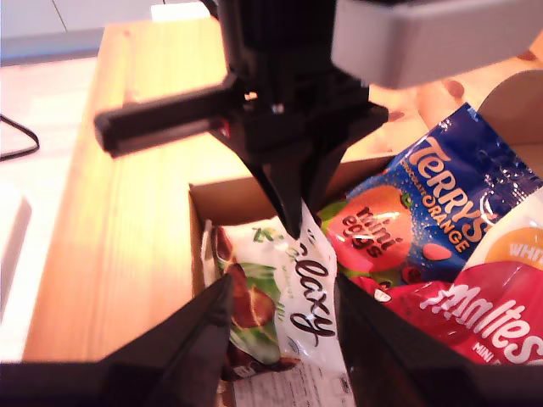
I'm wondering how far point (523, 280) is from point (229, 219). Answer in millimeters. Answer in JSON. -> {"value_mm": 199}
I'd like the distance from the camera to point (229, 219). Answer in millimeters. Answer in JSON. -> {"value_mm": 305}
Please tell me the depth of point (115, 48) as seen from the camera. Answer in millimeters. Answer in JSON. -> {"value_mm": 518}
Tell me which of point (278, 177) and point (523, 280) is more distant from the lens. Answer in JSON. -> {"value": "point (523, 280)"}
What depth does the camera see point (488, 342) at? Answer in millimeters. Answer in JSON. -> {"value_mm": 205}
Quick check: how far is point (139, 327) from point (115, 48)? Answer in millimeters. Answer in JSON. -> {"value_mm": 400}
